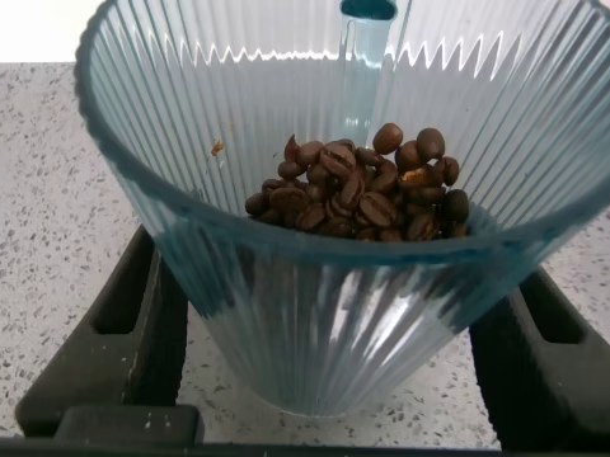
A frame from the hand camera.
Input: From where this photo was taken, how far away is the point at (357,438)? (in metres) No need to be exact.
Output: 0.17 m.
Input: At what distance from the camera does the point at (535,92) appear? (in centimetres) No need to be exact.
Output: 10 cm.
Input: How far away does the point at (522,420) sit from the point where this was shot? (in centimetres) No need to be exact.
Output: 8 cm.
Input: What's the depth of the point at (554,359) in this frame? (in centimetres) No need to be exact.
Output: 8 cm.
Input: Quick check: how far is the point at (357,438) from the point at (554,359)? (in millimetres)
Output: 112 mm.
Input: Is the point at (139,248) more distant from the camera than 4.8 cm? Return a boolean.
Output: True
